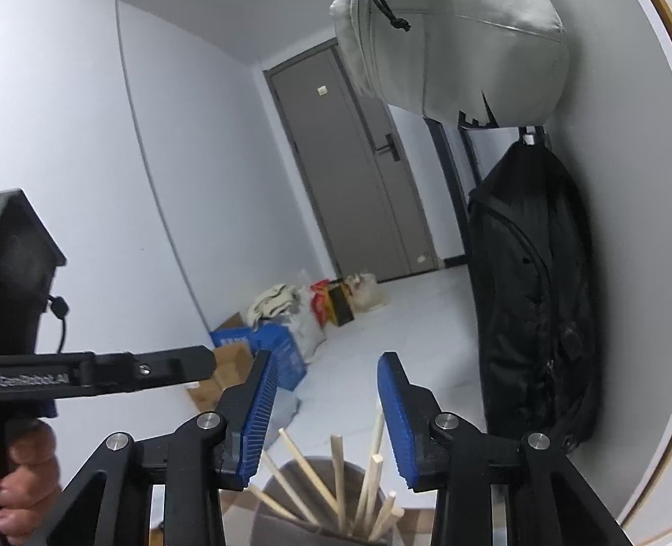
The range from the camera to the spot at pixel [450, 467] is 6.3 cm.
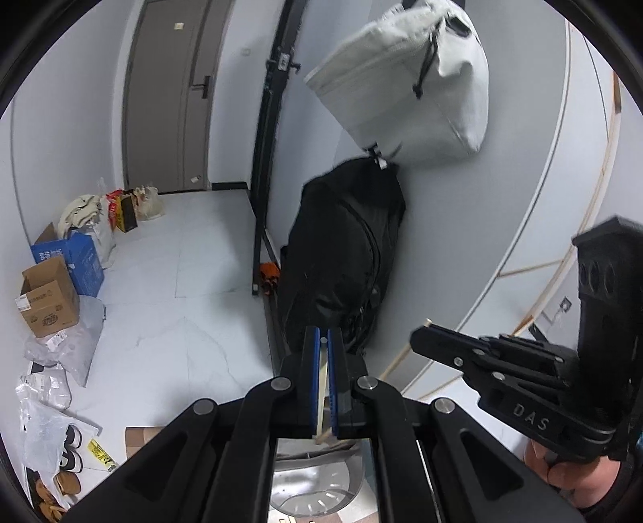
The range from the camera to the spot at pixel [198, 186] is 205.4 cm.
